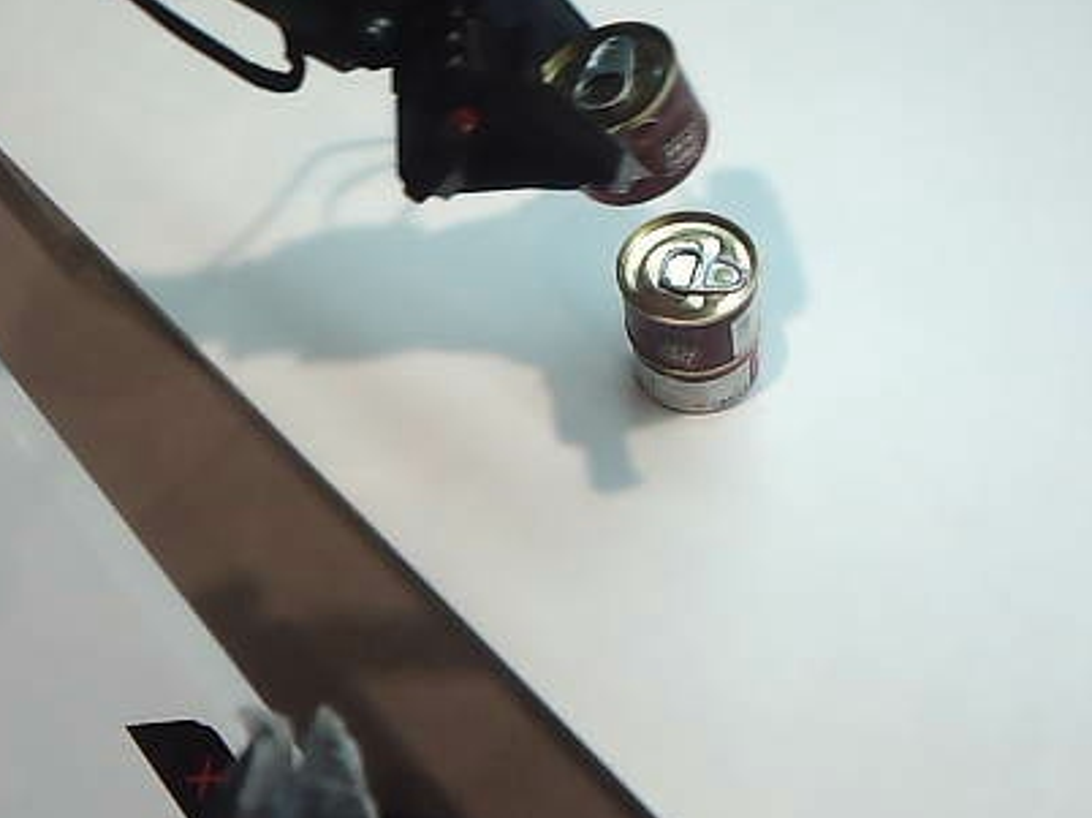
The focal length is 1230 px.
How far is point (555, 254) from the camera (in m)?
0.587
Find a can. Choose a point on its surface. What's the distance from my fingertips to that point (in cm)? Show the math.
Where the fingertips would meet: at (302, 743), depth ≈ 9.6 cm
Can: at (623, 77), depth ≈ 41.8 cm
Forward = object depth − fingertip depth = 41.8 − 9.6 = 32.2 cm
Right of the fingertips ≈ 7.9 cm
Down from the fingertips ≈ -10.0 cm
Total distance = √(forward² + right² + down²) = √(32.2² + 7.9² + (-10.0)²) = 34.6 cm
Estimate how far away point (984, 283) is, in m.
0.525
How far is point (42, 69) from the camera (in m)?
0.757
